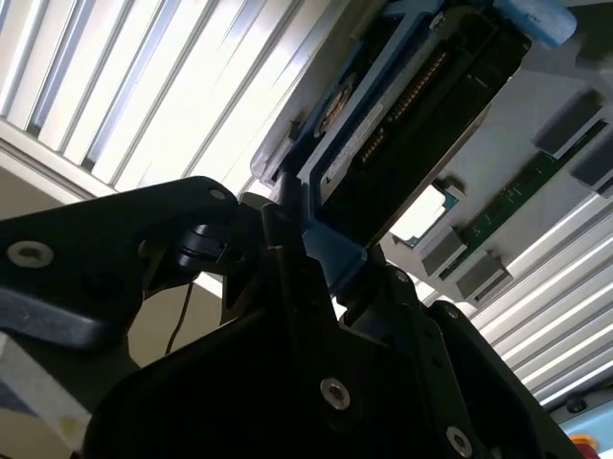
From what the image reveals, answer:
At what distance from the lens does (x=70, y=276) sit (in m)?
0.07

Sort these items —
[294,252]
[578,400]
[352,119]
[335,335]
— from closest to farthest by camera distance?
[335,335], [294,252], [352,119], [578,400]

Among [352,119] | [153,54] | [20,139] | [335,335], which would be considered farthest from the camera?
[20,139]

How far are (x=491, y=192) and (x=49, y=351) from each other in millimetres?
265

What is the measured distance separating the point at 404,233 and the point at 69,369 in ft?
0.76

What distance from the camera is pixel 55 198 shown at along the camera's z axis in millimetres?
286

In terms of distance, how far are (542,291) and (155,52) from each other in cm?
34.0

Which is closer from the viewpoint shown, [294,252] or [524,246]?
[294,252]

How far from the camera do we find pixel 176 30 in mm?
228

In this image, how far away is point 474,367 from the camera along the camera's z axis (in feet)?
0.32

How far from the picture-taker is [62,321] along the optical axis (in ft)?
0.20

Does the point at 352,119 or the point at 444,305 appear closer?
the point at 444,305

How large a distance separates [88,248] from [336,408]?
0.183 feet

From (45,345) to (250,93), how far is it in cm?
21.2

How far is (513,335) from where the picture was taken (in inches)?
13.11

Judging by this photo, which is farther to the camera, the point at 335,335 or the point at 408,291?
the point at 408,291

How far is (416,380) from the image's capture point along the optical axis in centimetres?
7.8

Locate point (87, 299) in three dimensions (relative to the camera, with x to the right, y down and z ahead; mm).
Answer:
(-38, 12, 65)

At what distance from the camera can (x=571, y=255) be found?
0.960 feet

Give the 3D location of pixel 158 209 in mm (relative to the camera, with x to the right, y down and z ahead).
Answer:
(-37, -5, 94)

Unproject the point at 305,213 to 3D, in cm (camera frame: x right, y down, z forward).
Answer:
(0.0, -0.5, 12.3)

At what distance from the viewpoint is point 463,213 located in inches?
10.49

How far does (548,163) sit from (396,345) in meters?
0.21
